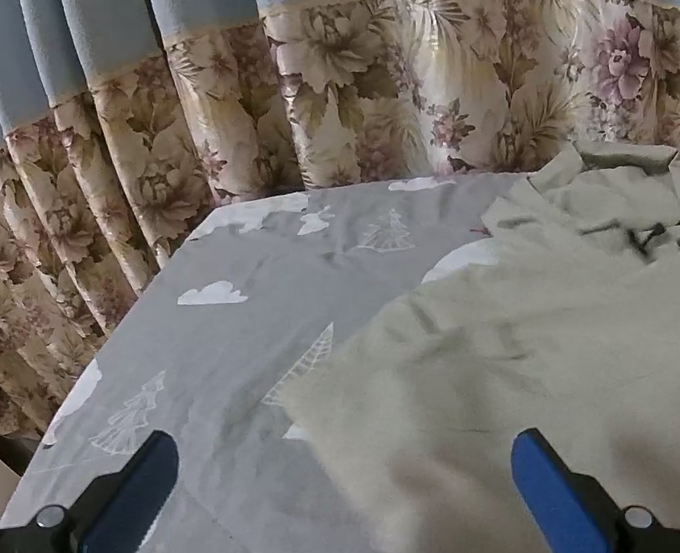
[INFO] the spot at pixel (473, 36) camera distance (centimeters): 39
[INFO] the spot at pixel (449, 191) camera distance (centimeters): 44
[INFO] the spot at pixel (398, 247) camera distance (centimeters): 36
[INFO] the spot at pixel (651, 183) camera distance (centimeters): 33
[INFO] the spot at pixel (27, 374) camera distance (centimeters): 99
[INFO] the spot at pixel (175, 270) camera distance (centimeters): 43
